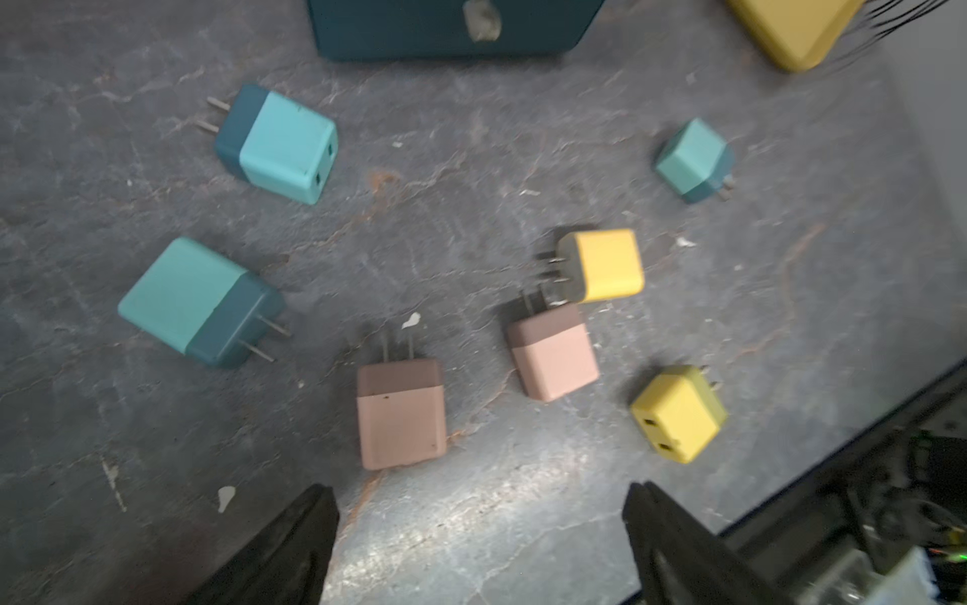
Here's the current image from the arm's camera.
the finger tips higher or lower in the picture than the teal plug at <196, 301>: Lower.
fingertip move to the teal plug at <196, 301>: Left 4.8 inches, up 0.9 inches, forward 2.7 inches.
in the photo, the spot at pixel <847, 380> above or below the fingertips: Above.
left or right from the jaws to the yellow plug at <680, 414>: Right.
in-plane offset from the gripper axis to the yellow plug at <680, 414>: Right 4.9 inches, down 2.4 inches.
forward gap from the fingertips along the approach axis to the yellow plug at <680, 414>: 3.8 inches.
